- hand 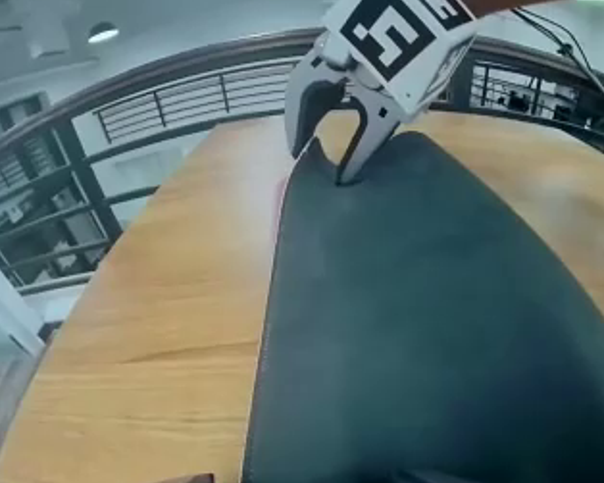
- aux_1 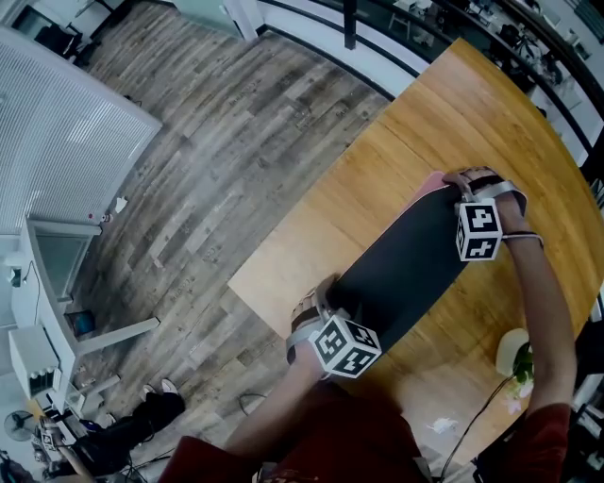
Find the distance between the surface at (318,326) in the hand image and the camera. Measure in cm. 16.2 centimetres.
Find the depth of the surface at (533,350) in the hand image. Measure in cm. 13.3 centimetres.
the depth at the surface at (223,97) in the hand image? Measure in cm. 701.5 centimetres.
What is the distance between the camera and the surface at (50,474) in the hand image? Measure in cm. 9.2 centimetres.
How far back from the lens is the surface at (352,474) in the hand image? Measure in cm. 8.0 centimetres.
